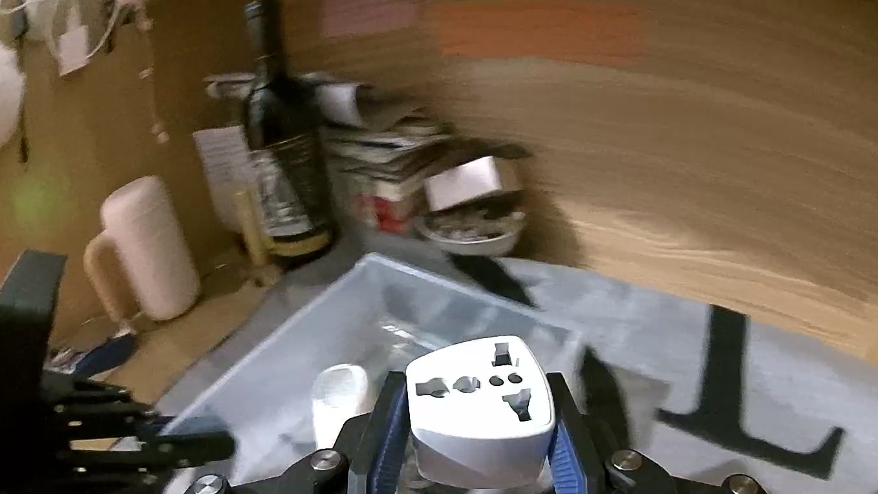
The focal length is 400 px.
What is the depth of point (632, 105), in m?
0.322
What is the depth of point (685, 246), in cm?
36.9
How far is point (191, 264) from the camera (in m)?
0.377
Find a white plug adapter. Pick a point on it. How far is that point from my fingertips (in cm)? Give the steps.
Where the fingertips would meet: pixel (475, 398), depth ≈ 12.9 cm
White plug adapter: pixel (480, 397), depth ≈ 10.3 cm
Forward = object depth - fingertip depth = 10.3 - 12.9 = -2.6 cm
Right of the fingertips ≈ 0.1 cm
Down from the fingertips ≈ -0.8 cm
Distance = sqrt(forward^2 + right^2 + down^2) = sqrt((-2.6)^2 + 0.1^2 + (-0.8)^2) = 2.7 cm
